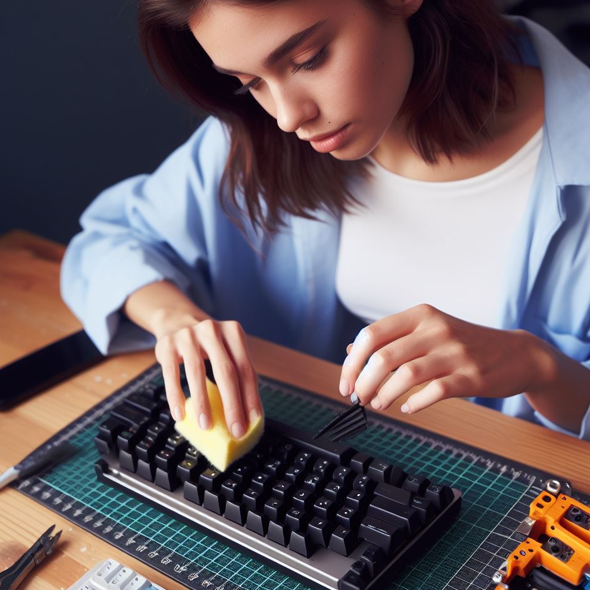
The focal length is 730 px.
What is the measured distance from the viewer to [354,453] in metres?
0.79

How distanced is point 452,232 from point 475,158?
12 cm

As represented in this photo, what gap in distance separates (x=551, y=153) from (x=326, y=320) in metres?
0.51

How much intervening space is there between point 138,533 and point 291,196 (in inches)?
23.5

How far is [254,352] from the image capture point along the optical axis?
1086 millimetres

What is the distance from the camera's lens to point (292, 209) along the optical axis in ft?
3.89

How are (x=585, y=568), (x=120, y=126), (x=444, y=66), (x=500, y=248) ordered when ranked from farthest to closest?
1. (x=120, y=126)
2. (x=500, y=248)
3. (x=444, y=66)
4. (x=585, y=568)

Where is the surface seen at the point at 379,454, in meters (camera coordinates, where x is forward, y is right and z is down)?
(0.86, 0.10, 0.19)

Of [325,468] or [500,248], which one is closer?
[325,468]

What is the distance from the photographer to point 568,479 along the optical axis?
0.80 m

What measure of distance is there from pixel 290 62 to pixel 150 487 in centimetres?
49

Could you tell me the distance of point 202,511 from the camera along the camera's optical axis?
2.53 ft

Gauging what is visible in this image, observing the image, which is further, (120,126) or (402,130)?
(120,126)

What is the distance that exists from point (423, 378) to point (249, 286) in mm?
661

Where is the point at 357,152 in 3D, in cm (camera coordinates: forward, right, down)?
(93, 8, -18)

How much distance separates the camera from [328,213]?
1225mm

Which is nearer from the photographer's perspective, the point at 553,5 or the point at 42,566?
the point at 42,566

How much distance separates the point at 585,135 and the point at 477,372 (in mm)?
423

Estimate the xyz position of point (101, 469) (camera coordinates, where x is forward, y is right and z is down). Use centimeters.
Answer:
(84, -22, 20)

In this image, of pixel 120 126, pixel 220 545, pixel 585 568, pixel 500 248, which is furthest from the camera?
pixel 120 126

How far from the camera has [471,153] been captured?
43.1 inches

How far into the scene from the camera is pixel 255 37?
2.55 ft

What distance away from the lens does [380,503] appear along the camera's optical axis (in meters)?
0.72
